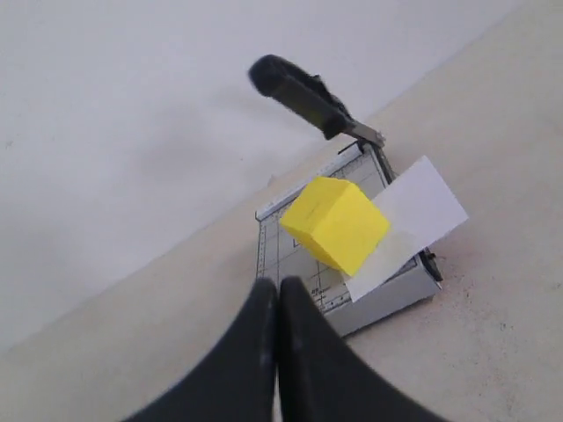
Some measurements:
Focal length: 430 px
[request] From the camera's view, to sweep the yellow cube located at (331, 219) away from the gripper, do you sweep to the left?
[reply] No.
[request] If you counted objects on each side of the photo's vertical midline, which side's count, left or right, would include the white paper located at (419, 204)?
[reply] Right.
